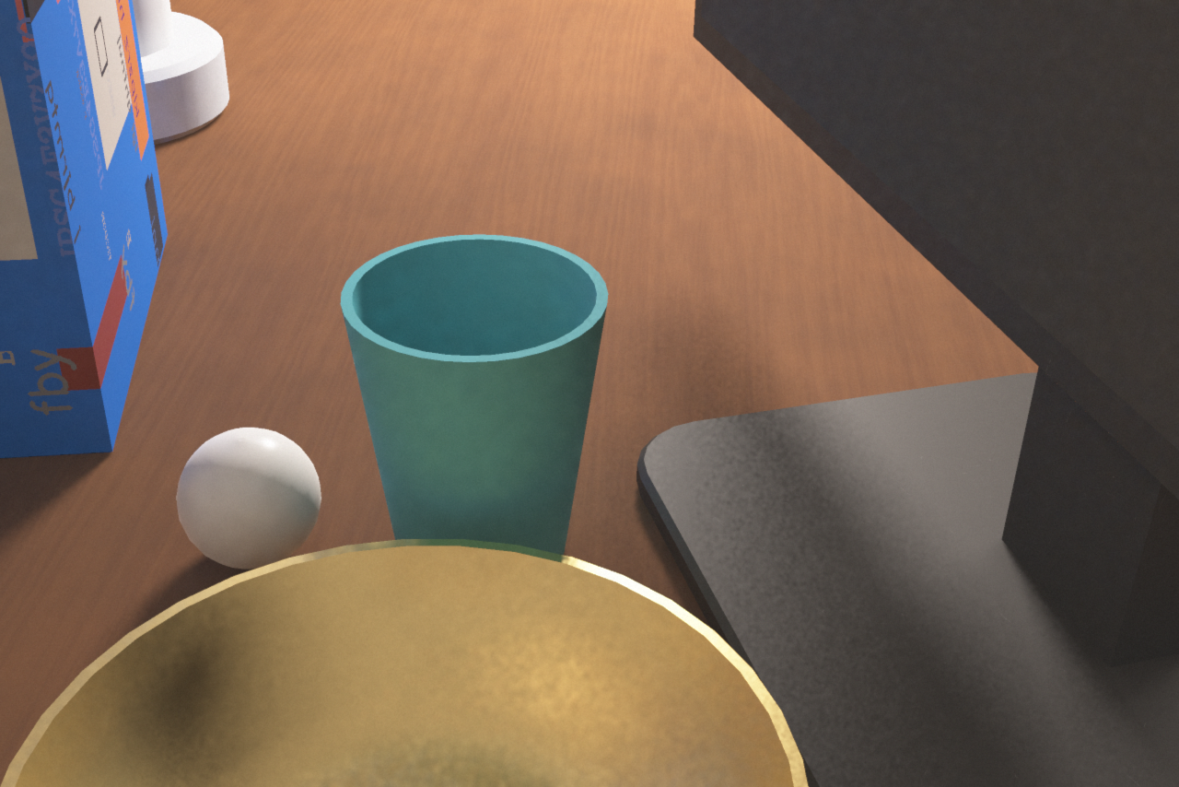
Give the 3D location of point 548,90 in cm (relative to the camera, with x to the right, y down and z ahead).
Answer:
(-2.1, -15.5, 74.4)

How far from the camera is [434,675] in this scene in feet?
1.197

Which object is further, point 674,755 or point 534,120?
point 534,120

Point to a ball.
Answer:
(249, 498)

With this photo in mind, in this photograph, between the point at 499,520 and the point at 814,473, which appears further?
the point at 814,473

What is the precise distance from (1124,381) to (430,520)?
0.179 meters

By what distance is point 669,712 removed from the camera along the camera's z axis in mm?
344

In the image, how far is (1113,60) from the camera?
0.323 metres

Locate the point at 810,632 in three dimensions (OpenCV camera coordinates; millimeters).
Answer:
(58, 63, 383)

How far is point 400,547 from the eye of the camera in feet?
1.216

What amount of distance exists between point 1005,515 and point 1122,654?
0.065 metres

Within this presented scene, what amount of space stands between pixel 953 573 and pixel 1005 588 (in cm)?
1.4

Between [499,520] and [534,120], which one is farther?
[534,120]

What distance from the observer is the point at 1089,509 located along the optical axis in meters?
0.373

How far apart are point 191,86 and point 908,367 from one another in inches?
14.21

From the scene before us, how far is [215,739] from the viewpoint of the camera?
13.53 inches

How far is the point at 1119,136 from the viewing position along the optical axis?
32.4 cm

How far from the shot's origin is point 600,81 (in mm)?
756
